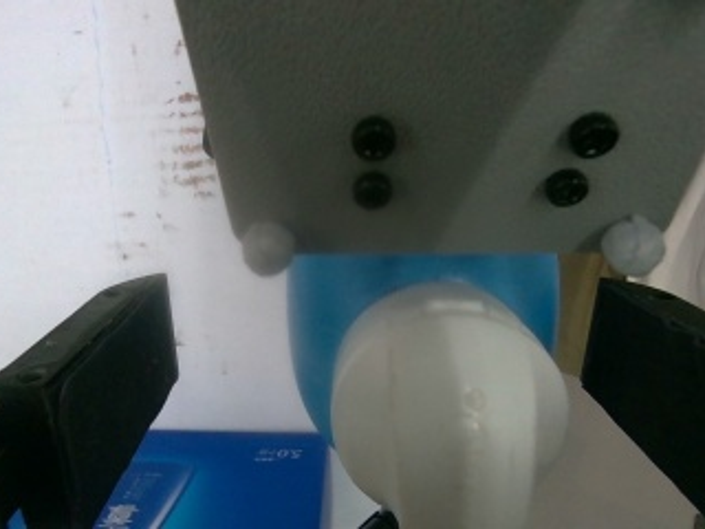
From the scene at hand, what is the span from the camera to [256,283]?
35.1 cm

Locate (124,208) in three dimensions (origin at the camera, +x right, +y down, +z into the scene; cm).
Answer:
(-16.6, -4.1, 33.8)

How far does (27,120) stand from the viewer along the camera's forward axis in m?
0.324

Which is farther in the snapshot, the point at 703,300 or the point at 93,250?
the point at 703,300

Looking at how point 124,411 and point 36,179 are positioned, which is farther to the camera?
point 36,179

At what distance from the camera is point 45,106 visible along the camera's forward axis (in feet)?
1.055

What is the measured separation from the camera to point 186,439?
0.371 m

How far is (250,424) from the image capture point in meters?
0.379

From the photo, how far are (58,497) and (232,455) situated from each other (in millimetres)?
316

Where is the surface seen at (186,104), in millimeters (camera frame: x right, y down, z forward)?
(-114, -110, 321)

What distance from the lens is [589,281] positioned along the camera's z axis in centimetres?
43.9

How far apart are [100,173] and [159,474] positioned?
0.220 m

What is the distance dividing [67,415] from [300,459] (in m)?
0.311

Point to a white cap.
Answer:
(448,402)

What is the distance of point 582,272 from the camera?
1.453ft

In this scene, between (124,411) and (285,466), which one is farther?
(285,466)

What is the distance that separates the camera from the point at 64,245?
345 mm

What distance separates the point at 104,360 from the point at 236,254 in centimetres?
28.1
